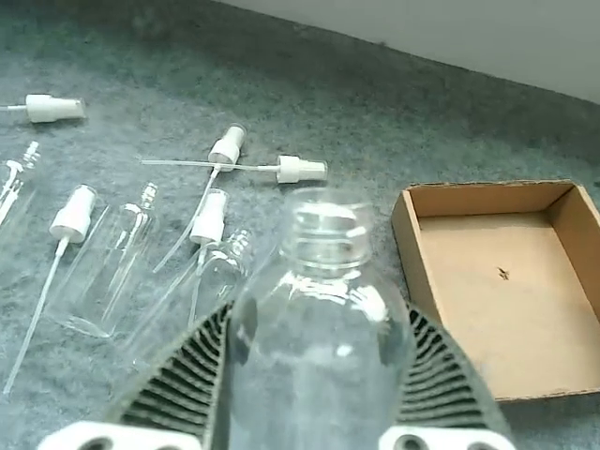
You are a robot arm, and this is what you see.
Input: Judging by the image, how wide do you think the bottle at pixel (x=90, y=304) is? (in cm) Just the number.
Output: 5.0
Input: How long is the bottle at pixel (x=90, y=304) at its longest point? (in cm) Just the number.
Output: 11.4
Input: Measure how far the cardboard box at pixel (x=501, y=257) and the thin tube at pixel (x=63, y=243) are from each other. (in cm) Just the number.
Output: 32.6
